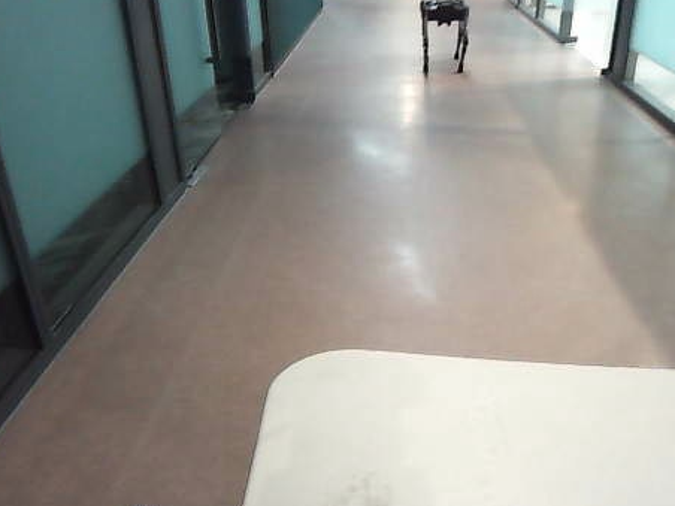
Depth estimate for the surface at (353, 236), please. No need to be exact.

That's 250 cm.

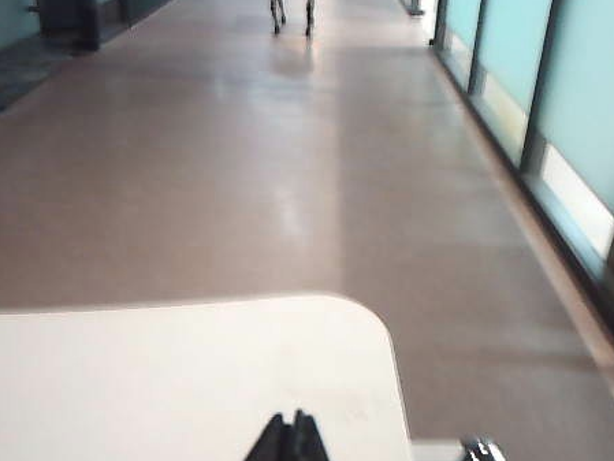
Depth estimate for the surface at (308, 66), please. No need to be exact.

That's 410 cm.

